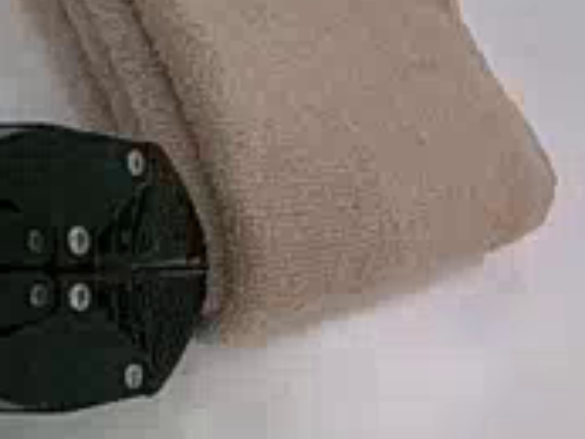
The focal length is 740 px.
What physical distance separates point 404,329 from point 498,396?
5.5 centimetres

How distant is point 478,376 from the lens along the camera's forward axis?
294mm

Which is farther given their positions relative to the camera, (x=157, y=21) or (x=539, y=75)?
(x=539, y=75)

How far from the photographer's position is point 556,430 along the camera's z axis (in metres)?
0.30

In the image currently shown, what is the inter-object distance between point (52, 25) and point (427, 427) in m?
0.19

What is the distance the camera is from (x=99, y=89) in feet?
0.85

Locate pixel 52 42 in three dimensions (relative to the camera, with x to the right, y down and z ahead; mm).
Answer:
(-75, -57, 264)

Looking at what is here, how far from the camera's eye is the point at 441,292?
306 mm

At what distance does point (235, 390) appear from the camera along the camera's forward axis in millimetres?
233

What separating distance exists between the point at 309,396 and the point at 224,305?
0.04 meters

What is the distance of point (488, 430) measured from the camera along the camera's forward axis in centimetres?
28.4

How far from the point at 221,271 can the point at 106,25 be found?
0.09 meters

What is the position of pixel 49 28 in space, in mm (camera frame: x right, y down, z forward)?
(-76, -62, 265)

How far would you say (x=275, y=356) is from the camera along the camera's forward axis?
0.24 m

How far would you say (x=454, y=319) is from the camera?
30.2 centimetres

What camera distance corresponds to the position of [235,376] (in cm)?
23.5

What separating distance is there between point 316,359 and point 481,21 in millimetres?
266

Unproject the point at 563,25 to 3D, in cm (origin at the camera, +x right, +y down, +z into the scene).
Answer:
(18.8, -13.7, 49.3)

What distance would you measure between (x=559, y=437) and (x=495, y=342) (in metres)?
0.05
